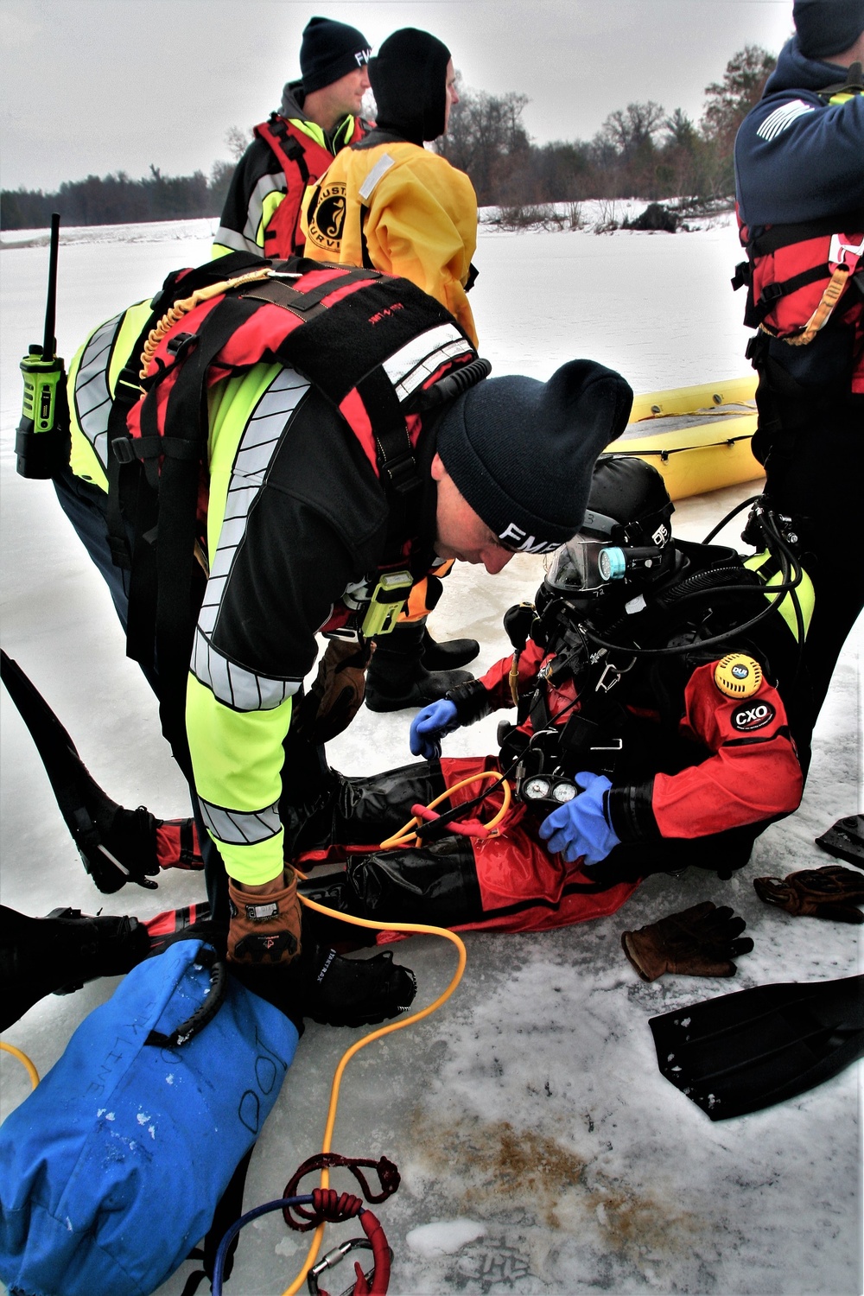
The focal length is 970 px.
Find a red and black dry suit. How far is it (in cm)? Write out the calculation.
Position in the image: (612, 733)
Edge pixels: (328, 904), (794, 655)
Size in pixels = √((794 − 328)² + (904 − 655)²) = 528 px
Physical size ≈ 80.8 cm
Distance = focal length × physical size / size in pixels = 970 × 80.8 / 528 = 148.4 cm
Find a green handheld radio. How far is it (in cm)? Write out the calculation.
Position in the image: (44, 394)
Edge pixels: (39, 477), (54, 212)
Size in pixels = √((54 − 39)² + (477 − 212)²) = 265 px
Physical size ≈ 37.7 cm
Distance = focal length × physical size / size in pixels = 970 × 37.7 / 265 = 138.0 cm
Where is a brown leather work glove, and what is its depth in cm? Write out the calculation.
Position in the image: (688, 943)
Edge pixels: (625, 953), (747, 936)
Size in pixels = √((747 − 625)² + (953 − 936)²) = 123 px
Physical size ≈ 18.4 cm
Distance = focal length × physical size / size in pixels = 970 × 18.4 / 123 = 145.1 cm
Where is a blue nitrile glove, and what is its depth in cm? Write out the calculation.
Position in the image: (581, 823)
Edge pixels: (568, 863), (600, 774)
Size in pixels = √((600 − 568)² + (863 − 774)²) = 95 px
Physical size ≈ 13.7 cm
Distance = focal length × physical size / size in pixels = 970 × 13.7 / 95 = 139.9 cm
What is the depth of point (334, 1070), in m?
1.292
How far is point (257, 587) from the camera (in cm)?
100.0
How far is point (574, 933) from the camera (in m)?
1.492
